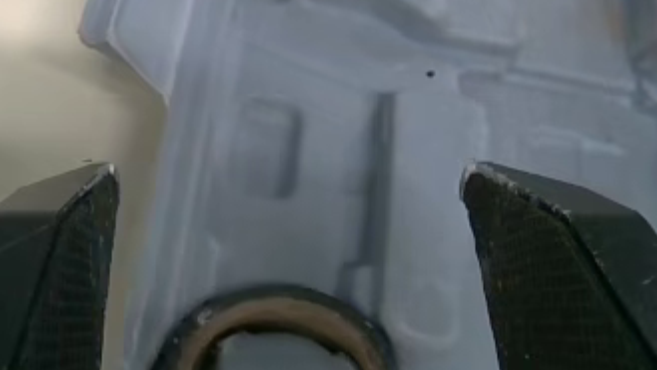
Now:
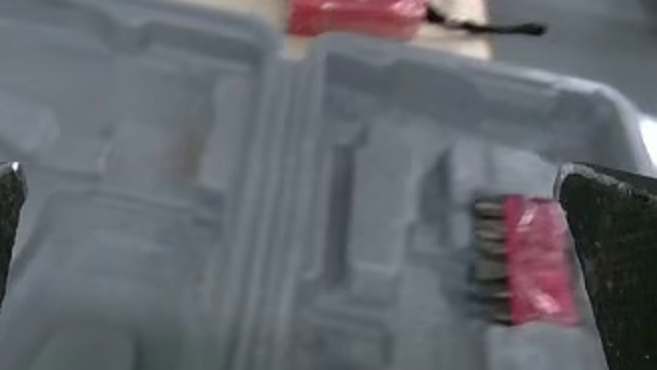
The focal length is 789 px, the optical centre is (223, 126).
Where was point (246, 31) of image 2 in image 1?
out of view
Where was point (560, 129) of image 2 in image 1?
out of view
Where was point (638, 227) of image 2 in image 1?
on the gripper
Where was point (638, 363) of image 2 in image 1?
on the gripper
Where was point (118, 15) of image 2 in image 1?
out of view
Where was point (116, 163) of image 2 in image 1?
[539, 29]
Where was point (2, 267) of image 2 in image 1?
on the gripper
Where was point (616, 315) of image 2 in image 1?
on the gripper
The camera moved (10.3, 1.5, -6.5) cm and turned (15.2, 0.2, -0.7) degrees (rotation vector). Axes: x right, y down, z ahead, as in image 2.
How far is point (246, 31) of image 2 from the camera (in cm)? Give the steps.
Same point in image 1: out of view, so can't triangulate
Depth ≈ 28.7 cm
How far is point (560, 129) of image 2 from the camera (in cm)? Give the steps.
Same point in image 1: out of view, so can't triangulate
Depth ≈ 27.7 cm
